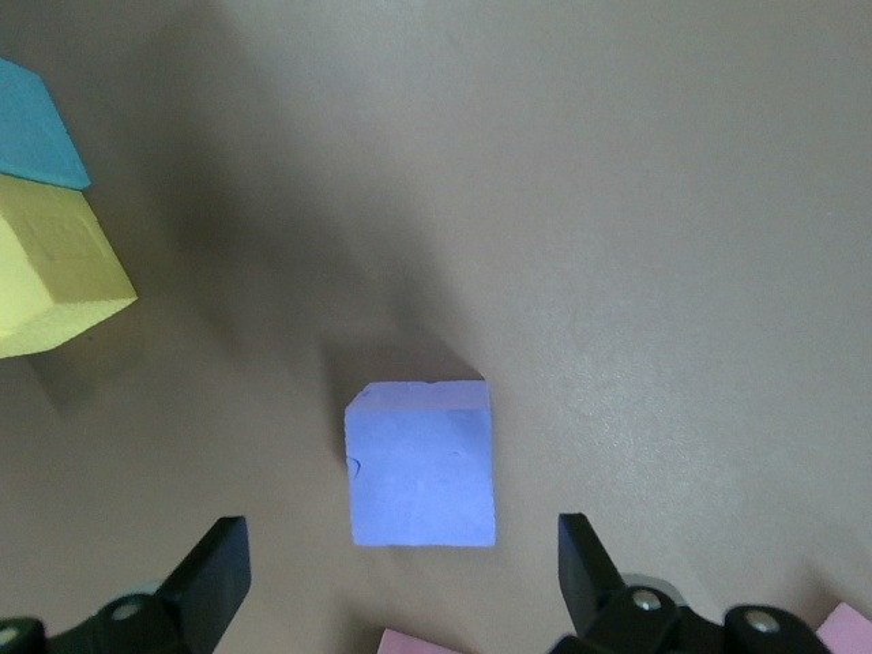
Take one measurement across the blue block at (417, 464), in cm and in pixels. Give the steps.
True size ~ 5.8 cm
Edges: (349, 467), (491, 461)
Apparent size = sqrt((491 - 349)**2 + (467 - 461)**2) = 142 px
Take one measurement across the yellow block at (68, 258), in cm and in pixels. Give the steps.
True size ~ 7.3 cm
Edges: (68, 190), (68, 338)
Apparent size = 338 - 190 = 148 px
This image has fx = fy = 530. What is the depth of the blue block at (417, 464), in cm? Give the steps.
Distance = focal length * true size / apparent size = 530 * 5.8 / 142 = 21.6 cm
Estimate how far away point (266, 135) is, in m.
0.258
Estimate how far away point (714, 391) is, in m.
0.260
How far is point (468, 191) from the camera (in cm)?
25.6
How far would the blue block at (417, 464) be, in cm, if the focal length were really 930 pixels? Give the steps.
Distance = focal length * true size / apparent size = 930 * 5.8 / 142 = 38.0 cm
